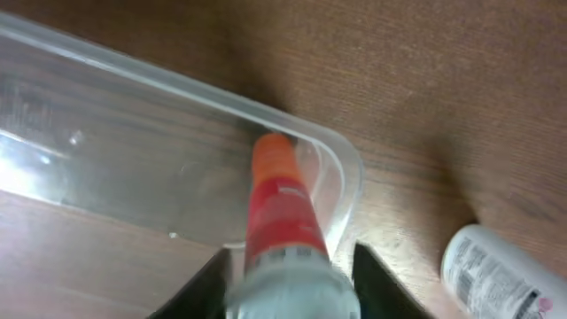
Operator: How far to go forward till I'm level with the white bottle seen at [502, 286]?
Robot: 5.7 cm
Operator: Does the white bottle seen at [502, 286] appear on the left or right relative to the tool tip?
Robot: right
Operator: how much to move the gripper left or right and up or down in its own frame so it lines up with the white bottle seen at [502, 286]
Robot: right by 13.7 cm / down by 7.5 cm
